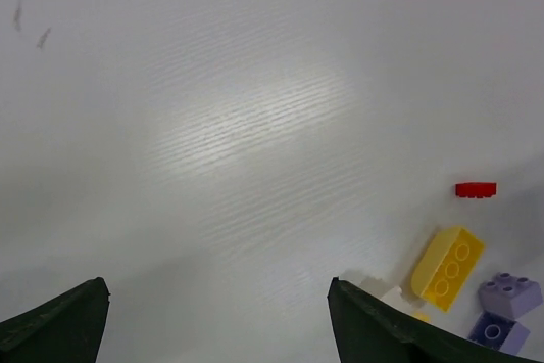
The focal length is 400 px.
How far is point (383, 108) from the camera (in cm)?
29.4
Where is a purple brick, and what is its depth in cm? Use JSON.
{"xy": [508, 296], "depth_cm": 32.1}
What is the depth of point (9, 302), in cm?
24.5
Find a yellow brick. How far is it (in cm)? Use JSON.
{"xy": [453, 252], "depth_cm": 30.6}
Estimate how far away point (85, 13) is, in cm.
23.3
